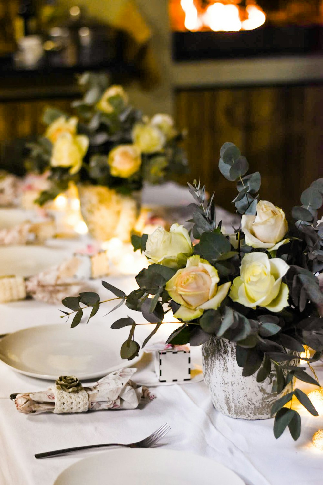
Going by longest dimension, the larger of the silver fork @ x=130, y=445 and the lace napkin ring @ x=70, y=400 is the silver fork.
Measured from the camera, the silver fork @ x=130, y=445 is 1133 millimetres away.
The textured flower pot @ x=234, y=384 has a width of 129 millimetres.
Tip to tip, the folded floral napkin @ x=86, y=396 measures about 183 millimetres.
